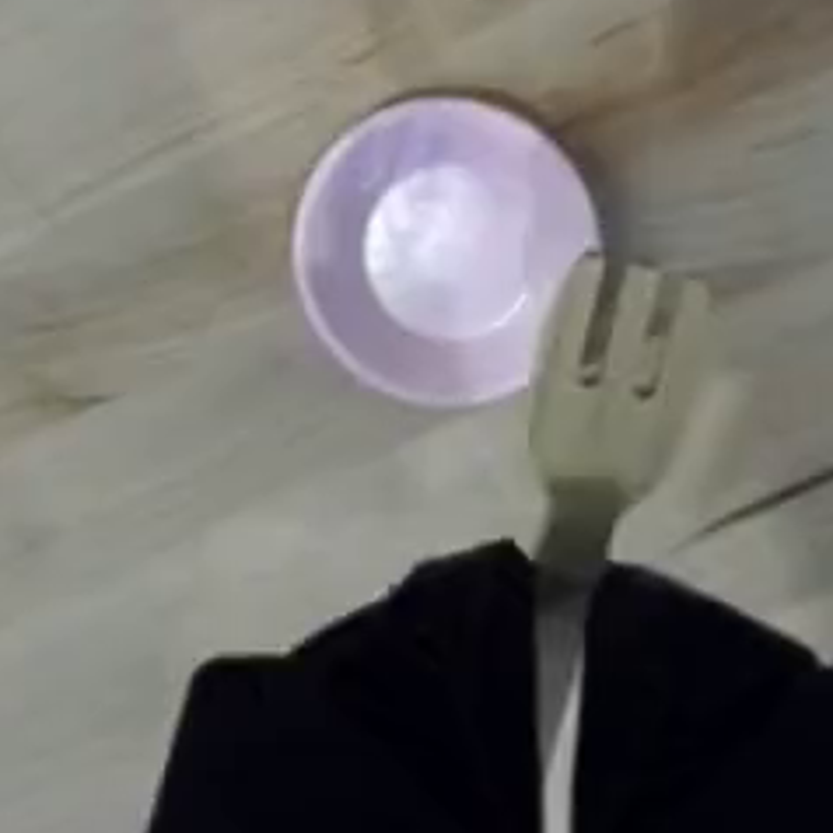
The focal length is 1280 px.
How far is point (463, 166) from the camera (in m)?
0.325
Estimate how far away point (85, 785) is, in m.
0.402
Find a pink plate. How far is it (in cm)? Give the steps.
Location: (446, 222)
Edges: (368, 384), (502, 111)
Size in the image = √((502 − 368)² + (384 − 111)²) = 304 px
Real size ≈ 7.9 cm
Distance = focal length × real size ÷ size in the image = 1280 × 7.9 ÷ 304 = 33.3 cm
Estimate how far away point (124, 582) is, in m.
0.376
